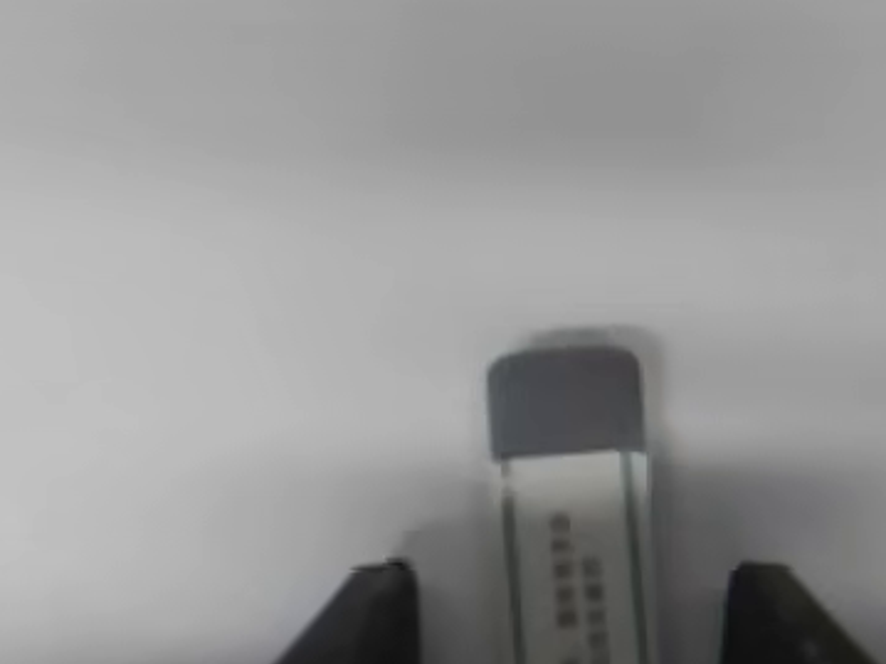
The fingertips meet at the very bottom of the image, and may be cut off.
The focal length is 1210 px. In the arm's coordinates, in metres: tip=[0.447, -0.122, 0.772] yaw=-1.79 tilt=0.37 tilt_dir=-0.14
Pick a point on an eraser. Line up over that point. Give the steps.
Eraser: at (578, 645)
Spot straight below the gripper: (562, 648)
Gap right in the image ≈ 0.001 m
Gap up in the image ≈ 0.000 m
Image right, in the arm's axes = (cos(yaw), sin(yaw)) = (cos(-1.79), sin(-1.79)) = (-0.217, -0.976)
Image up, in the arm's axes = (-sin(yaw), cos(yaw)) = (0.976, -0.217)
Move = gap right × image right + gap up × image up = 0.001 × (-0.217, -0.976) + 0.000 × (0.976, -0.217) = (0.000, -0.001) m
Target = tip + move = (0.447, -0.122) + (0.000, -0.001) = (0.447, -0.123) m
Length of the move = √(0.000² + (-0.001)²) = 0.001 m
Lined up before the move (within 0.02 m)? 0.001 < 0.02, so yes
